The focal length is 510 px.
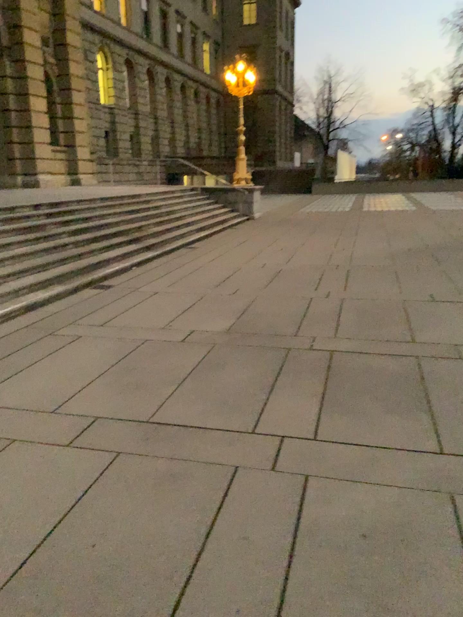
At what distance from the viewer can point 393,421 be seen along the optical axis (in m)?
3.42

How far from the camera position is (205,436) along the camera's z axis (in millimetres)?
3312

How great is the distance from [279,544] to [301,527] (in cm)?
16

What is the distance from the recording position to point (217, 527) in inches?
96.3

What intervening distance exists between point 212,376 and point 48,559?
2.20 metres

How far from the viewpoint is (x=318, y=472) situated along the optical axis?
2.88 meters

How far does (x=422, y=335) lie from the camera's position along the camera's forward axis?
4.99 meters

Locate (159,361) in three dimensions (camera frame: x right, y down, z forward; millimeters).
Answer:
(-649, 544, 4664)

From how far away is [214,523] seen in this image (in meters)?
2.48

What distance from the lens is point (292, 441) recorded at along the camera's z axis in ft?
10.6

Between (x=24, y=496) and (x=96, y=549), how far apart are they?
0.64m

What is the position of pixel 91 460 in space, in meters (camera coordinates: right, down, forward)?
(-0.82, 0.94, 3.04)

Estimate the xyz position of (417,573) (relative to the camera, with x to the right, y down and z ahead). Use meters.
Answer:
(0.77, 1.13, 2.12)

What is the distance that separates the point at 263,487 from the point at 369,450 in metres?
0.73

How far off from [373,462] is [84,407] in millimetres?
2066

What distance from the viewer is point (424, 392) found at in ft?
12.5

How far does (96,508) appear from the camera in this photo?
260cm
